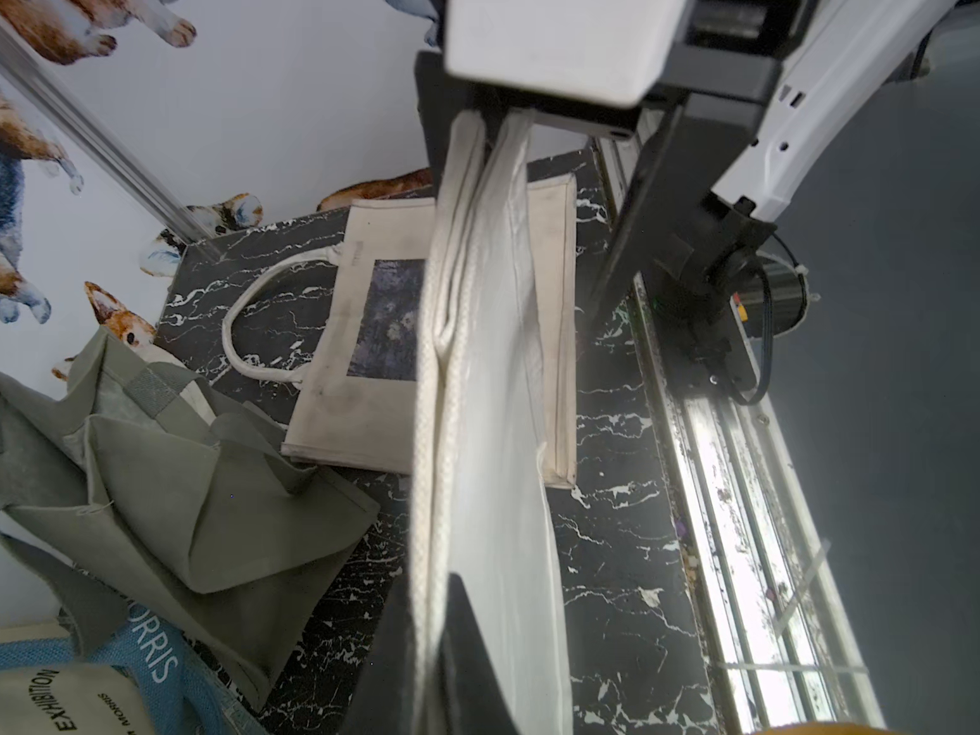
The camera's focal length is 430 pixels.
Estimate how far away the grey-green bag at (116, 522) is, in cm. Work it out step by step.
Physical span ≈ 19.2 cm
Edges: (65, 608), (203, 380)
Apparent span = √((203 - 65)² + (608 - 380)²) = 267 px
Depth = focal length · physical span / apparent span = 430 · 19.2 / 267 = 30.9 cm
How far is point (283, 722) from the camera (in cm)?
38.6
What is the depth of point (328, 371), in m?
0.522
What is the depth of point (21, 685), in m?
0.276
